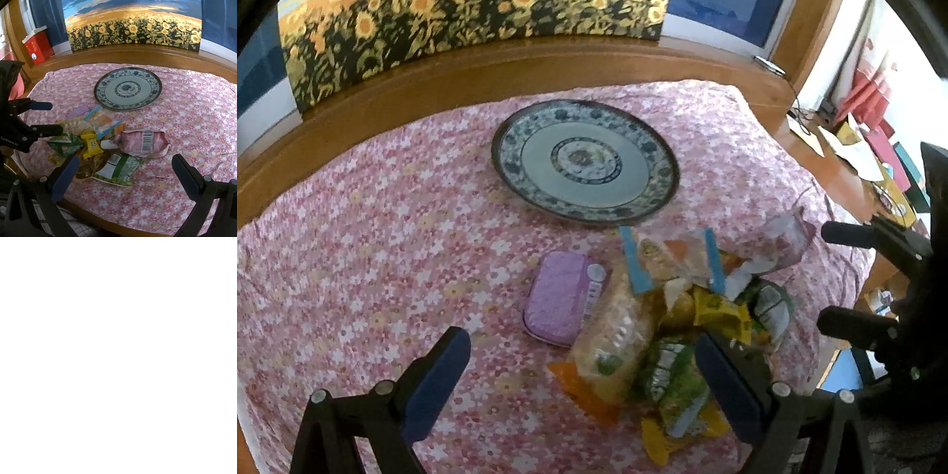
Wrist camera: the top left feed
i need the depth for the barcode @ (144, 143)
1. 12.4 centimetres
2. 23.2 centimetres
1
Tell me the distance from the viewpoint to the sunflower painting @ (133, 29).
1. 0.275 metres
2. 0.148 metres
1
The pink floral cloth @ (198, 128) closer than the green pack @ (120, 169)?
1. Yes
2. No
2
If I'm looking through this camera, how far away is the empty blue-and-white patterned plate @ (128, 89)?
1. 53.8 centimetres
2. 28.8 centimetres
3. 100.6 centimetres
2
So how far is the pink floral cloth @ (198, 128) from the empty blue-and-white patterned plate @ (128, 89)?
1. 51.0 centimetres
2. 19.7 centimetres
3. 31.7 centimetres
2
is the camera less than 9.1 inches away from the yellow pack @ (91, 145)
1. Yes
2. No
1
